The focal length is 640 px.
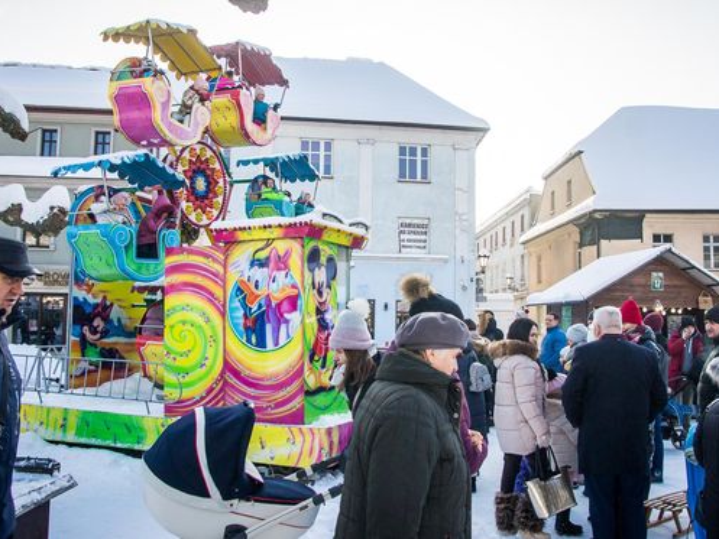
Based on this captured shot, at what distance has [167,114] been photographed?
7561mm

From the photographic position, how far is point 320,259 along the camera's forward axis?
7.67 metres

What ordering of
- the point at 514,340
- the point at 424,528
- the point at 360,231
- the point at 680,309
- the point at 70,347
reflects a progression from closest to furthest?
the point at 424,528, the point at 514,340, the point at 360,231, the point at 70,347, the point at 680,309

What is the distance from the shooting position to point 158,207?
8.78m

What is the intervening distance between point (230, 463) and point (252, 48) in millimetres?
7295

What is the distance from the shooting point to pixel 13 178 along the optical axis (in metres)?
25.9

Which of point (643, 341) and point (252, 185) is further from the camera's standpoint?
point (252, 185)

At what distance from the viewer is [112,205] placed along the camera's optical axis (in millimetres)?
9012

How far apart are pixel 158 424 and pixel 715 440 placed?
6.06 m

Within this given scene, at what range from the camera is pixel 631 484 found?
4565 millimetres

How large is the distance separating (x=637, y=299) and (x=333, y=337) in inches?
539

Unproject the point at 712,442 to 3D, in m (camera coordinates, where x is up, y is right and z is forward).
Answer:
(-1.00, 2.03, 3.57)

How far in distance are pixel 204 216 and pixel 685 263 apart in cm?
1283

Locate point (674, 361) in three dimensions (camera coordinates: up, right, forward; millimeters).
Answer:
(-1408, 4793, 9480)

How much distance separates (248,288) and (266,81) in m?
4.12

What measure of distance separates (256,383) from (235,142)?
12.2 feet

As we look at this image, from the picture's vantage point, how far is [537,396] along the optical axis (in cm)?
551

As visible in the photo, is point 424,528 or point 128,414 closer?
point 424,528

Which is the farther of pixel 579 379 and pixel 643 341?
pixel 643 341

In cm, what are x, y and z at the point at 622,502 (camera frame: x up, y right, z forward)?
(-171, 193, 459)

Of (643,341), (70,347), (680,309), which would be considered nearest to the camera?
(643,341)

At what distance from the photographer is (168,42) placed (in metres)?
8.84

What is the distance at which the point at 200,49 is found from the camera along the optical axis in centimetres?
900
